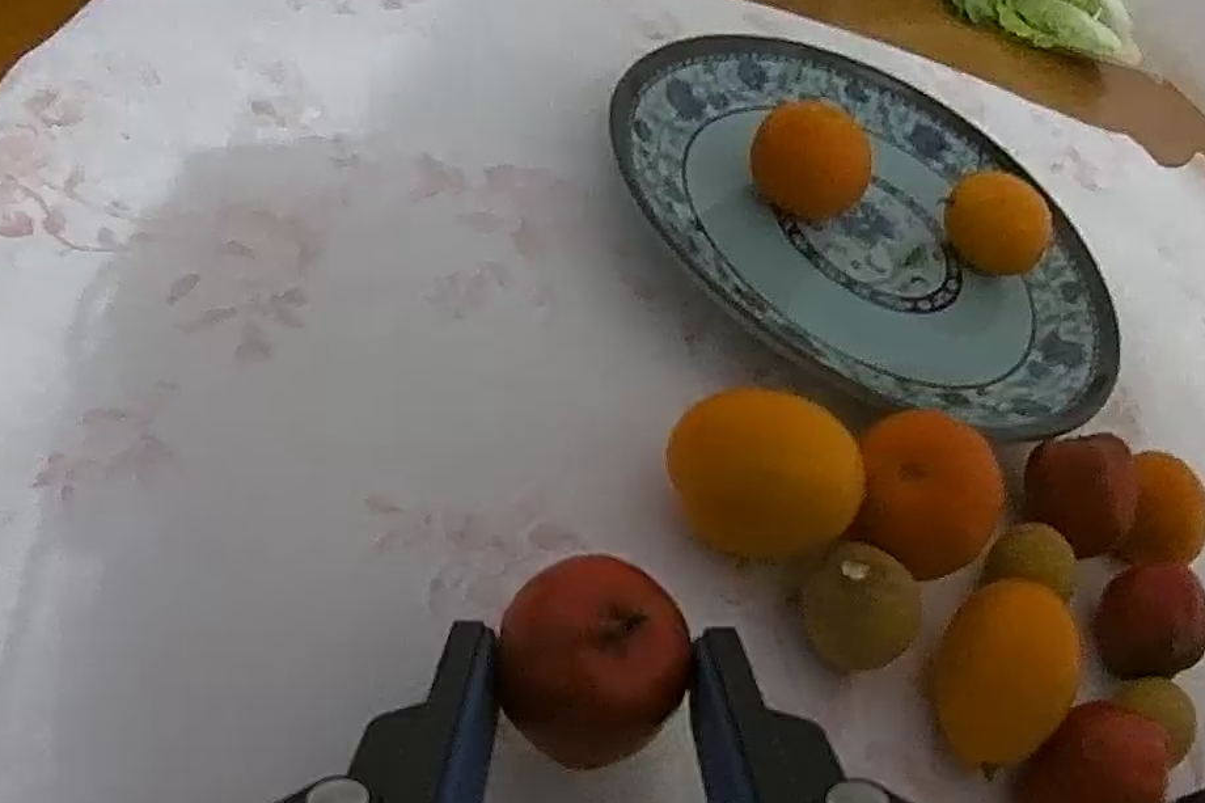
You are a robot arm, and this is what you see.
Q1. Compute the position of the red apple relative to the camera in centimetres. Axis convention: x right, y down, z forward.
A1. (0.2, 3.1, 10.4)

